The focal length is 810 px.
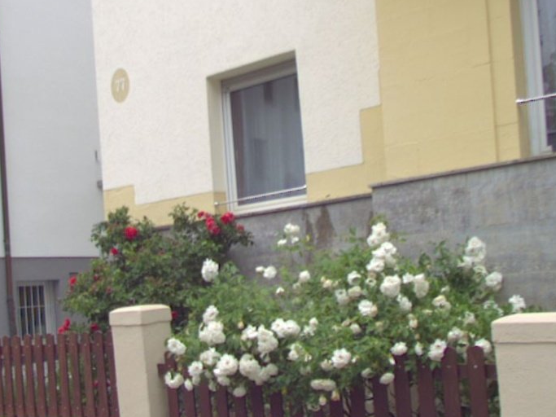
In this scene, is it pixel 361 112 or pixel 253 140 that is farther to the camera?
pixel 253 140

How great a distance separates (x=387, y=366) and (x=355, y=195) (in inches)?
121

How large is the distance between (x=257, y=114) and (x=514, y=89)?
3085 mm

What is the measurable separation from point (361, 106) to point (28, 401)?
12.8ft

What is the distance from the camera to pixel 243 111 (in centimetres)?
878

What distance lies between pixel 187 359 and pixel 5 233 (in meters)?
9.22

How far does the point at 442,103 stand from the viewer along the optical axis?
6.48 metres

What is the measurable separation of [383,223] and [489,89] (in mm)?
1207

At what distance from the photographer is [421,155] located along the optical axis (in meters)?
6.53

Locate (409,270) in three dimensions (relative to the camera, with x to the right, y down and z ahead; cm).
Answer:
(67, 33, 440)

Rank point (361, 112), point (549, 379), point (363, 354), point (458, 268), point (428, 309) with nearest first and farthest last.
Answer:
point (549, 379) < point (363, 354) < point (428, 309) < point (458, 268) < point (361, 112)

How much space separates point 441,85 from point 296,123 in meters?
2.10

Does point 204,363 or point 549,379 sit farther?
point 204,363

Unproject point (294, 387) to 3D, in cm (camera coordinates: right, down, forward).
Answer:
(9, 97, 453)

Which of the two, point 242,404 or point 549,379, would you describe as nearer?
point 549,379

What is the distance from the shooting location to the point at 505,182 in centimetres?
611

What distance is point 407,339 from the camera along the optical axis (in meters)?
4.35

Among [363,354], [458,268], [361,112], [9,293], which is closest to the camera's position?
[363,354]

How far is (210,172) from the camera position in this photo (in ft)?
27.4

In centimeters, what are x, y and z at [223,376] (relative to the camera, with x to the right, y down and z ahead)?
(-34, 101, 497)

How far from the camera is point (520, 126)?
6.21m

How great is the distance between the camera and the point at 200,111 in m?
8.43

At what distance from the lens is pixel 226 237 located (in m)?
7.81
